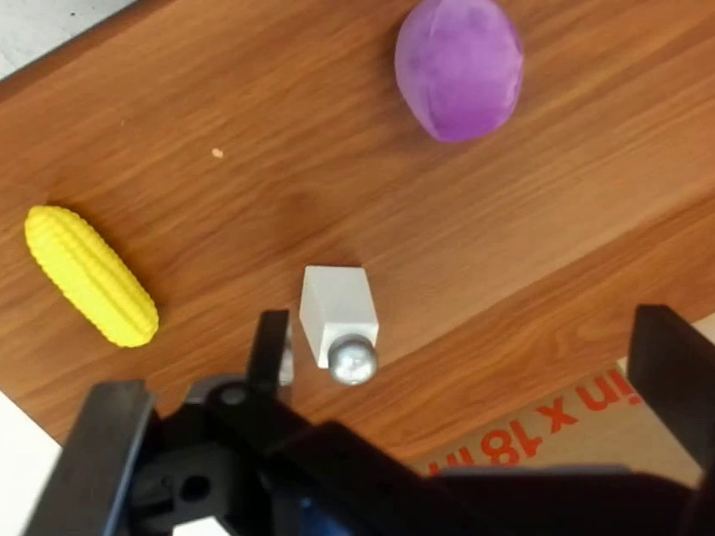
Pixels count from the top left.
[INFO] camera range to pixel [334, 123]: 0.326 metres.
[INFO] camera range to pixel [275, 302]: 0.371 metres.
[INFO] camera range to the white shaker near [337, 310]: 0.326 metres.
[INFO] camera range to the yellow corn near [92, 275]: 0.313 metres.
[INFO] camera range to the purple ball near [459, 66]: 0.267 metres.
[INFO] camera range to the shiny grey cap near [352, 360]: 0.310 metres.
